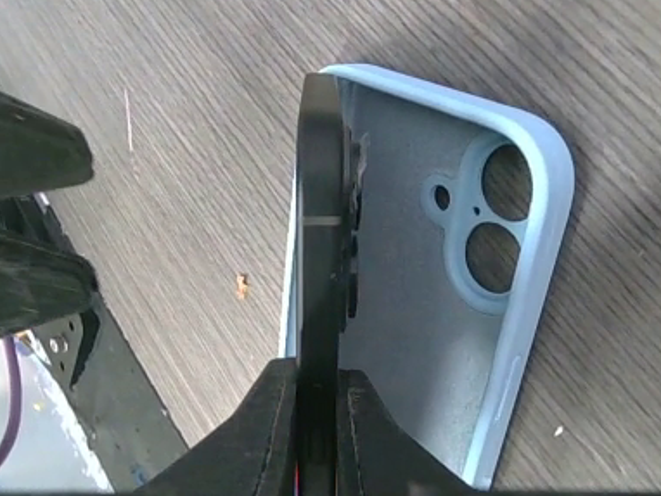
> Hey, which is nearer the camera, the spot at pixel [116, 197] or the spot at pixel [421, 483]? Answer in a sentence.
Pretty sure it's the spot at pixel [421, 483].
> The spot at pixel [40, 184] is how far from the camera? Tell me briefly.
About 18.0 centimetres.
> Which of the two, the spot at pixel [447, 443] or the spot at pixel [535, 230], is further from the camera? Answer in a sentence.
The spot at pixel [447, 443] sits farther back.
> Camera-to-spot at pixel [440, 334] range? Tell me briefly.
About 17.0 centimetres.
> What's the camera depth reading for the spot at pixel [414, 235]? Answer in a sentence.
I'd say 17.0 centimetres.
